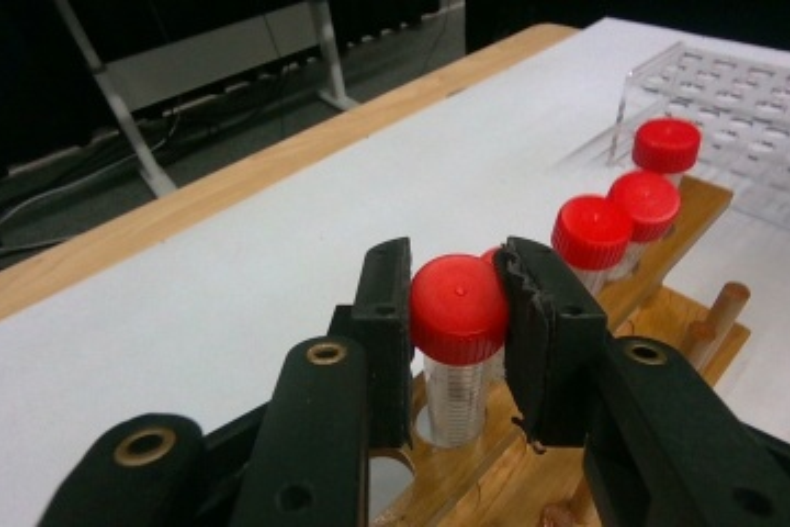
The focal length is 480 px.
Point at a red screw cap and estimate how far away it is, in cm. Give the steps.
Position in the image: (459, 310)
Edge pixels: (459, 255), (459, 365)
Span in the image = 365 - 255 = 110 px
True span ~ 2.3 cm
Distance from the camera = focal length * true span / span in the image = 480 * 2.3 / 110 = 10.0 cm
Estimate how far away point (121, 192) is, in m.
1.59
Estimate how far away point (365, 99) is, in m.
1.90
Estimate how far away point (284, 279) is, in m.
0.32
